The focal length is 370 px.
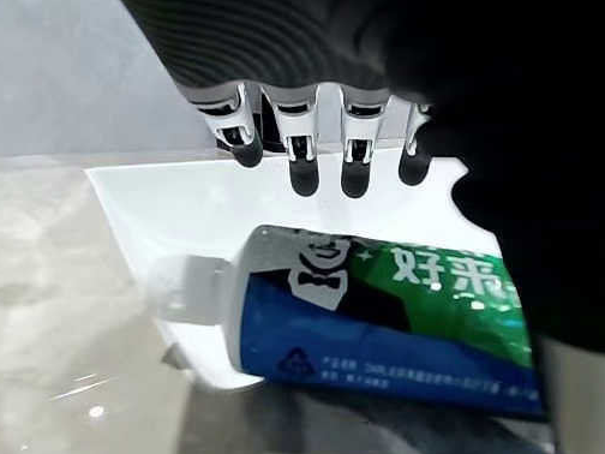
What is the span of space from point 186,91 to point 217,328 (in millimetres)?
96

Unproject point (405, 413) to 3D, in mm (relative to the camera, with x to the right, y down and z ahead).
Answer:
(32, 59, 113)

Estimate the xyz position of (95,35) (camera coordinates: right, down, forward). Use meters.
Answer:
(-0.211, -0.196, 0.406)

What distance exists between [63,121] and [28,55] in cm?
6.4

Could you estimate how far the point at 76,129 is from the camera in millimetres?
417

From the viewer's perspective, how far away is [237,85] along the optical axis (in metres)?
0.11

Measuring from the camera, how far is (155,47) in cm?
8.1

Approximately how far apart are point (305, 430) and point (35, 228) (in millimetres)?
210

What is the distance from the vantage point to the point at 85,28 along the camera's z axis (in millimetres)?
400

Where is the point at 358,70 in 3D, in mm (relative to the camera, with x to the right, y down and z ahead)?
(12, -33, 79)

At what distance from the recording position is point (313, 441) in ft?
0.35

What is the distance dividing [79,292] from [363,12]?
172 mm

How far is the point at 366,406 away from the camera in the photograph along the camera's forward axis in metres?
0.12

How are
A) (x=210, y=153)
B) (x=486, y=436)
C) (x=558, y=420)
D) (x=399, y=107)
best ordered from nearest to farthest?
(x=558, y=420) → (x=486, y=436) → (x=210, y=153) → (x=399, y=107)

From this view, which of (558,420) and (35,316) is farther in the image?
(35,316)

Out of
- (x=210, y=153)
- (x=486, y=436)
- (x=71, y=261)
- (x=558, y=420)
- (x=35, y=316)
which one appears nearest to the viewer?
(x=558, y=420)

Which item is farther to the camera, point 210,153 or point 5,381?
point 210,153

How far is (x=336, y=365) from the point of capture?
8.9 cm

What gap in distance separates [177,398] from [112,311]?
59mm

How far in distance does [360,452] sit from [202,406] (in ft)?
0.17

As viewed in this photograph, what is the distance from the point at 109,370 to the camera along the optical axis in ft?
0.44

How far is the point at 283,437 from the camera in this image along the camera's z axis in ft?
0.36

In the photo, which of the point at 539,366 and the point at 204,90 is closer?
the point at 539,366
